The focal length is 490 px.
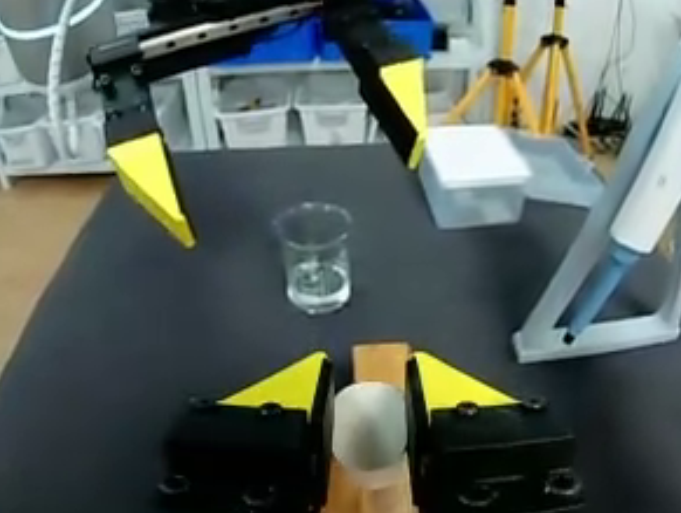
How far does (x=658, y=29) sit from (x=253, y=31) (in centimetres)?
274.6

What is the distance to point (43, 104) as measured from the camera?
2048 mm

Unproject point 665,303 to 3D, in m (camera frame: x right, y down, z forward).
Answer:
(0.288, 0.053, 0.373)

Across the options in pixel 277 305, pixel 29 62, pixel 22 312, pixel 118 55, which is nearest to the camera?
pixel 118 55

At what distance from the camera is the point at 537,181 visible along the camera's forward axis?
56.0 centimetres

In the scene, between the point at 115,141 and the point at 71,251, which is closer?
the point at 115,141

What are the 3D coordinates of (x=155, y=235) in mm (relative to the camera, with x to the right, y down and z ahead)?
(-218, -20, 555)

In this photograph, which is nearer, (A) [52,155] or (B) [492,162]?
(B) [492,162]

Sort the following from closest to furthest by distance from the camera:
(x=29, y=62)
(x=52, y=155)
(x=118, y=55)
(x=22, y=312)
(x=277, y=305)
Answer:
(x=118, y=55) → (x=29, y=62) → (x=277, y=305) → (x=22, y=312) → (x=52, y=155)

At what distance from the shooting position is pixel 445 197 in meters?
0.522

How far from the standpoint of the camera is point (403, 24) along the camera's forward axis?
62.61 inches

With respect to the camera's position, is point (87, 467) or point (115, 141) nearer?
point (115, 141)

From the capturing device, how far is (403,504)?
0.741 ft

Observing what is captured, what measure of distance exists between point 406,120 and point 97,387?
0.356 m

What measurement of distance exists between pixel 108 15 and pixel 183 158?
0.362 m

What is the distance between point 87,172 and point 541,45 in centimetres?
217.4

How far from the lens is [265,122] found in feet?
6.305

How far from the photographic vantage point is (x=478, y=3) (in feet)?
6.283

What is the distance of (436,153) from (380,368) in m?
0.323

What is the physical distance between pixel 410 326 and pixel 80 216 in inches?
74.99

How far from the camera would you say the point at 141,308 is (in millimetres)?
461

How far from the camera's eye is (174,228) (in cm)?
16.2

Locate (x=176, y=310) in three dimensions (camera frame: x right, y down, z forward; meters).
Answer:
(-0.158, 0.055, 0.461)
